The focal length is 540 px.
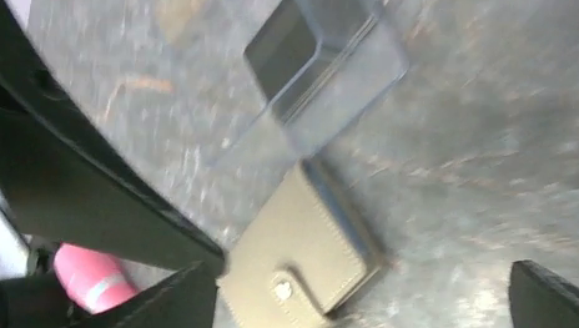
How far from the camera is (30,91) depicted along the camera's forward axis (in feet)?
0.537

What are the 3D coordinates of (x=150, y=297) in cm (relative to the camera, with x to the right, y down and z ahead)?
(-2.9, 2.8, 11.6)

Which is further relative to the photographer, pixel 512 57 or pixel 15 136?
pixel 512 57

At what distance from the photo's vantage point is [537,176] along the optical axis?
216 millimetres

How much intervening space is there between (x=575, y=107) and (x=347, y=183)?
0.417 ft

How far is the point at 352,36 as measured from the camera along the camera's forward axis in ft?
0.965

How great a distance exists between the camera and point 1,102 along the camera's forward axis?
0.162 meters

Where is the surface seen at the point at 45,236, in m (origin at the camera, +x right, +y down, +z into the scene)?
(-0.085, 0.026, 0.203)

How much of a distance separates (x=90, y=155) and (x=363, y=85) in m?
0.157

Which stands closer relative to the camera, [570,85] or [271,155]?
[570,85]

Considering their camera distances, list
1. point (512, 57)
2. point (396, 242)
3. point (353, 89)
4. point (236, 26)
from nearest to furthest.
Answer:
1. point (512, 57)
2. point (396, 242)
3. point (353, 89)
4. point (236, 26)

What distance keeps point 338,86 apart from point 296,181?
0.057 meters

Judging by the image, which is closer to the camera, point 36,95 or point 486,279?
point 36,95

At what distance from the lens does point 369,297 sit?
0.923 feet

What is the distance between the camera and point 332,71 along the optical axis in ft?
0.997

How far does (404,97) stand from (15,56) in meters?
0.170

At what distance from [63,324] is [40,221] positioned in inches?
14.07

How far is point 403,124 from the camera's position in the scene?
0.268 meters

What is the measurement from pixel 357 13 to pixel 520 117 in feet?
0.363

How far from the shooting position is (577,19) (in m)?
0.207

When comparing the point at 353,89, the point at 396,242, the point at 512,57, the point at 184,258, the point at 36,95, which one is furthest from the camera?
the point at 353,89

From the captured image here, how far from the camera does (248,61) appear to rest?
1.173ft

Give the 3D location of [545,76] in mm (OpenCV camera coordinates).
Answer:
(107, -37, 215)
